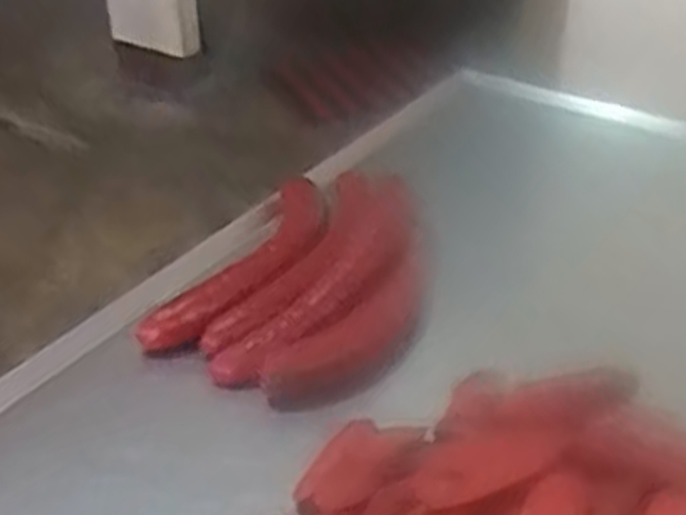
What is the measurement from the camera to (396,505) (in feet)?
1.83

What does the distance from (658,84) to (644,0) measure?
19.3 cm

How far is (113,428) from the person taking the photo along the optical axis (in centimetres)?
70.6

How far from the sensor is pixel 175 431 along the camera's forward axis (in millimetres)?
707

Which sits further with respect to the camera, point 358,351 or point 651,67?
point 651,67

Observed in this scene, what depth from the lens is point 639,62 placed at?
2314mm

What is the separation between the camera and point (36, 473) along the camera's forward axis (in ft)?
2.21

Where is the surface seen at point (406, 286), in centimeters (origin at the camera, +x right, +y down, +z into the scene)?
(5.1, 2.3, 79.6)

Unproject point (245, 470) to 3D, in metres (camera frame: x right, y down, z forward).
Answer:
(-0.068, 0.149, 0.684)

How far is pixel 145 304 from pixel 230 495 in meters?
0.20

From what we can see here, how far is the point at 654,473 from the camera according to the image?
1.713 ft

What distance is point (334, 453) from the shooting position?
0.65m

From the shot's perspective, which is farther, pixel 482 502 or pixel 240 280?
pixel 240 280

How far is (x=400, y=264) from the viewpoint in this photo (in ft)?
2.64

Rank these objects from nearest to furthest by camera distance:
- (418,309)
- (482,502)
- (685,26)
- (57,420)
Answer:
(482,502) < (57,420) < (418,309) < (685,26)

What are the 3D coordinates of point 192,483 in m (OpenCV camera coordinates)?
(-0.104, 0.157, 0.675)

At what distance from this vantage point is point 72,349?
2.516 ft

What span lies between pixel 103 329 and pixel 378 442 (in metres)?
0.26

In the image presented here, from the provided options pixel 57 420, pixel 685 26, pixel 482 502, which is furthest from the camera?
pixel 685 26

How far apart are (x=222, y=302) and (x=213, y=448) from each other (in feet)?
0.42

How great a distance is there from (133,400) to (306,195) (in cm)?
27.5

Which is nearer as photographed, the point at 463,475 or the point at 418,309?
the point at 463,475

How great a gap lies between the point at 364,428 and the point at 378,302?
149mm
